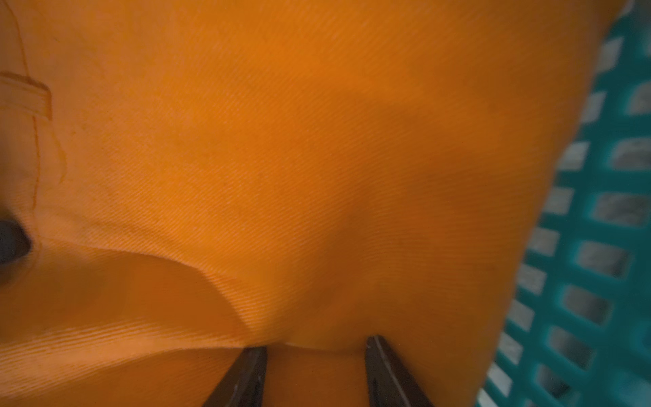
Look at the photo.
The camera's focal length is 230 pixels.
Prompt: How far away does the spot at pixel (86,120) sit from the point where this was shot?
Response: The spot at pixel (86,120) has a depth from the camera of 90 mm.

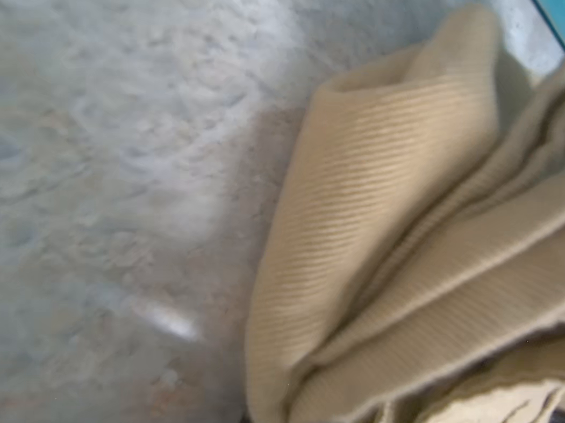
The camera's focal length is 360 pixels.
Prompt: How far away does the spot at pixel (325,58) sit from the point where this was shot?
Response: The spot at pixel (325,58) has a depth from the camera of 85 mm.

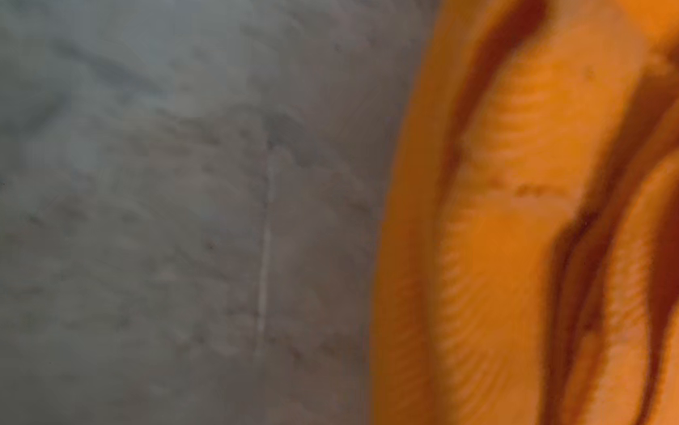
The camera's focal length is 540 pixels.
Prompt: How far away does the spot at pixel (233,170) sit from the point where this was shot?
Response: The spot at pixel (233,170) has a depth from the camera of 68 mm.

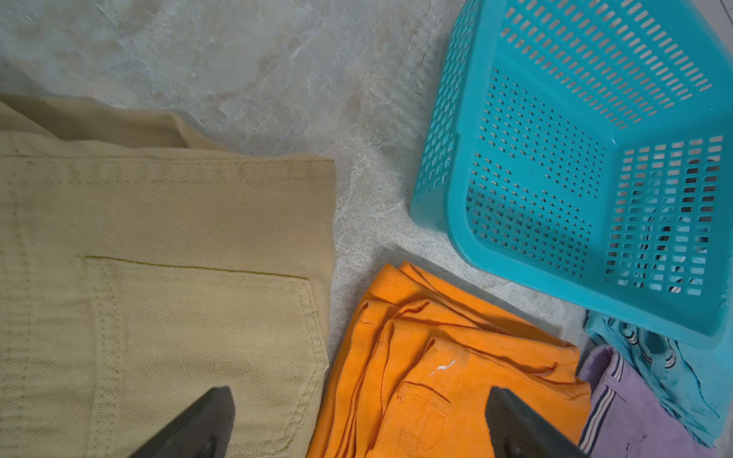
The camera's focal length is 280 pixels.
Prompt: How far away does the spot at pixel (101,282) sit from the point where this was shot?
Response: The spot at pixel (101,282) has a depth from the camera of 144 mm.

